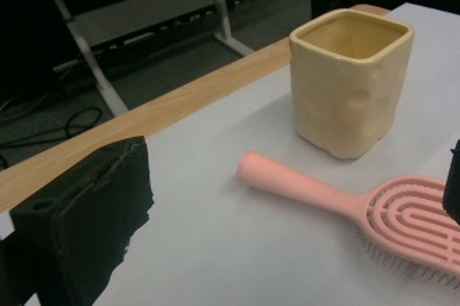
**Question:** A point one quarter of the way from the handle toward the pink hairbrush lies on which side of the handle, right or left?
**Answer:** right

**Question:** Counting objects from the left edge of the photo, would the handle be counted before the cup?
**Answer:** yes

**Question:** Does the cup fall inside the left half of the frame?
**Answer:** no

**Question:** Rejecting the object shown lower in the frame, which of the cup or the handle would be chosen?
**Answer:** the cup

